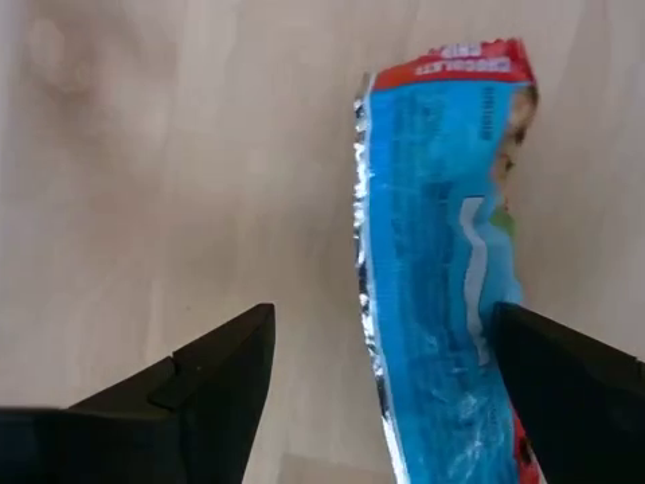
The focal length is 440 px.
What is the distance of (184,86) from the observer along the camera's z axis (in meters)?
0.11

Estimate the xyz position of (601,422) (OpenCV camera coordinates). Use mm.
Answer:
(41, 27, 62)

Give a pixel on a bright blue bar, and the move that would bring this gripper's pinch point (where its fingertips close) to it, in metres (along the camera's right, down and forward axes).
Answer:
(442, 256), offset (0.013, -0.017, -0.020)

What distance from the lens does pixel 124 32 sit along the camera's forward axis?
112 millimetres

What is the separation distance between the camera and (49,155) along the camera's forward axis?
0.12 meters

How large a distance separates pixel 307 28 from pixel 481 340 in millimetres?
85

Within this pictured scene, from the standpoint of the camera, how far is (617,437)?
0.195 ft

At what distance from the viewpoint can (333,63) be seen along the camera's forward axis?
109 mm

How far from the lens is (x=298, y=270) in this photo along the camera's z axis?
120 mm

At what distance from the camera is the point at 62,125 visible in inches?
4.66

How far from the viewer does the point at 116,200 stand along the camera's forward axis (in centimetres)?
12.1

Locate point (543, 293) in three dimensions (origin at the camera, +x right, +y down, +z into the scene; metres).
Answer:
(0.059, 0.014, 0.115)

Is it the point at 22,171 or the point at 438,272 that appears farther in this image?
the point at 22,171

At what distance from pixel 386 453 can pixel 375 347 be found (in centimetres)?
5.3

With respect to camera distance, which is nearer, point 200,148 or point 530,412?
point 530,412

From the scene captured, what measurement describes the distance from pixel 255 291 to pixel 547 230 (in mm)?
80

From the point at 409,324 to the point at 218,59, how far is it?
0.264ft
